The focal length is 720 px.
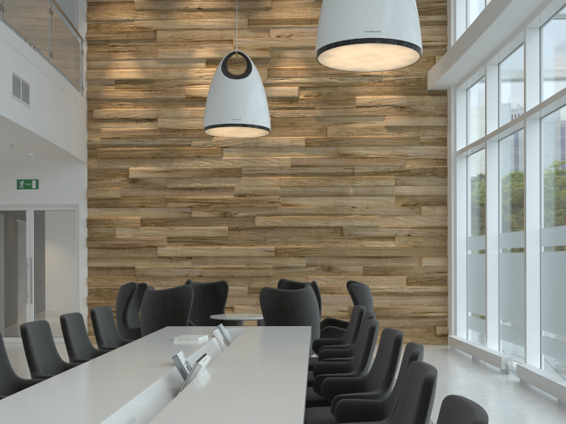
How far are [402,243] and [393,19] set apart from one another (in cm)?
681

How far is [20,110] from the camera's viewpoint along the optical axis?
29.9 ft

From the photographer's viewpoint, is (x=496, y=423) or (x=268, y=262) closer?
(x=496, y=423)

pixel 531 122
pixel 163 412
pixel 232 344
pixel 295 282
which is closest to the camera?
pixel 163 412

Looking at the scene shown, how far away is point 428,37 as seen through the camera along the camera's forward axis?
12.2 meters

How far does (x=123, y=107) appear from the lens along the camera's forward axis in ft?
41.3

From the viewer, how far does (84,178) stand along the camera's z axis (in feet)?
41.2

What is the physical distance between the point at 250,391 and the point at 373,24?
3.14 m

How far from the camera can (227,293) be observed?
10665mm

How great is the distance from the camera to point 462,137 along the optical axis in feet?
38.6

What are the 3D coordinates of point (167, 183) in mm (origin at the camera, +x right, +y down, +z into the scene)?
(-1972, -482, 12421)

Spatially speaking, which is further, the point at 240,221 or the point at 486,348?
the point at 240,221

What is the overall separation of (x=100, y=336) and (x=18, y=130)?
3.89 meters

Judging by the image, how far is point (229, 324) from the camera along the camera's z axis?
1056 centimetres

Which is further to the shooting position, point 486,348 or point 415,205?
point 415,205

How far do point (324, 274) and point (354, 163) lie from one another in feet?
6.40

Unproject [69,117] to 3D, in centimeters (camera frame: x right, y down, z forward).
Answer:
(-330, -145, 1138)

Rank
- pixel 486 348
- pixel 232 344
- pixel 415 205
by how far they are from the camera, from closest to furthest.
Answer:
1. pixel 232 344
2. pixel 486 348
3. pixel 415 205

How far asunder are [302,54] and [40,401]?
9.72m

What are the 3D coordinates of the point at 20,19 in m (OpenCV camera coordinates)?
(-3.28, -2.40, 9.34)

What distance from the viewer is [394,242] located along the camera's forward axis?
12.0 meters

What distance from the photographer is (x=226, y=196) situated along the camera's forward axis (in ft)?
40.5

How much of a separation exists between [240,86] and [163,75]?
3.80m
